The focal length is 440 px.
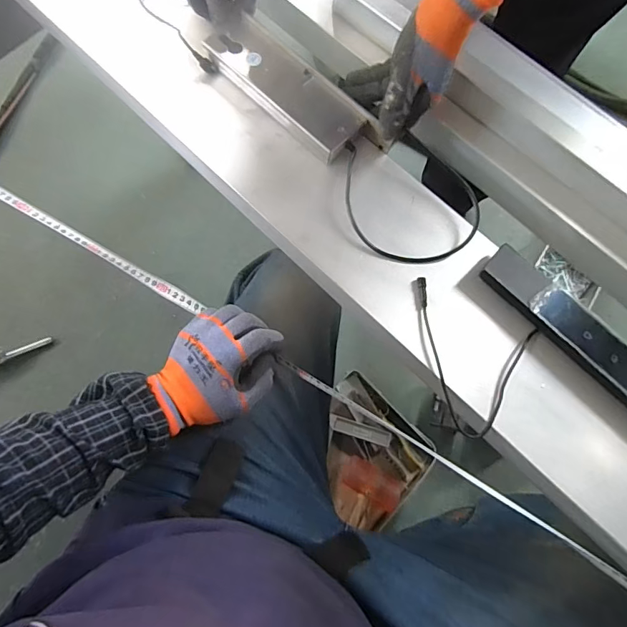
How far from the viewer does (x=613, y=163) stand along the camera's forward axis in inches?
17.73

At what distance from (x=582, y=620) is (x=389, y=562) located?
0.654ft

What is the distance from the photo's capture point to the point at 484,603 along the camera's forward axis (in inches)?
18.51

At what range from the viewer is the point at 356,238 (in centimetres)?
45.2

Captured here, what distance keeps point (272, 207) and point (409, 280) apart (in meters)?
0.16

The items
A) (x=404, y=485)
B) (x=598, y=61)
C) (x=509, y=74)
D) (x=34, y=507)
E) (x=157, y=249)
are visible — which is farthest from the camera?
(x=598, y=61)

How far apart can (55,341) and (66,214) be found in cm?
32.6

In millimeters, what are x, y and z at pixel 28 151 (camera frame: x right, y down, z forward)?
(-713, -410, 1023)

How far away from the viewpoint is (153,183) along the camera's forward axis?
1053 mm

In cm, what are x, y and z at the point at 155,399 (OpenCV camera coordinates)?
(-15.6, 8.1, 43.2)

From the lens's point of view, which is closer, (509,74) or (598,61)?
(509,74)

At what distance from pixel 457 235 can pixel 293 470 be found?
31.2 cm

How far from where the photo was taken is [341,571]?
443 mm

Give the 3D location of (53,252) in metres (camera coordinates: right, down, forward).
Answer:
(-0.635, -0.155, 1.023)

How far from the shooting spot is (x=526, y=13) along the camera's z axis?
2.022ft

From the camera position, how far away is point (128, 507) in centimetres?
45.2

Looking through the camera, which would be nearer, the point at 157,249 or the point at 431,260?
the point at 431,260

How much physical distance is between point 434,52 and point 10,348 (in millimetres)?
1003

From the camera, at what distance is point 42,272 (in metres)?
1.02

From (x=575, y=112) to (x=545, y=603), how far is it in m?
0.53

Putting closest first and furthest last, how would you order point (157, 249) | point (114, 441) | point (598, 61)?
point (114, 441) < point (157, 249) < point (598, 61)

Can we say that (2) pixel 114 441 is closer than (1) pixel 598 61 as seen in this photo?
Yes

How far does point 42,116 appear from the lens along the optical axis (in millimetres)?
1031
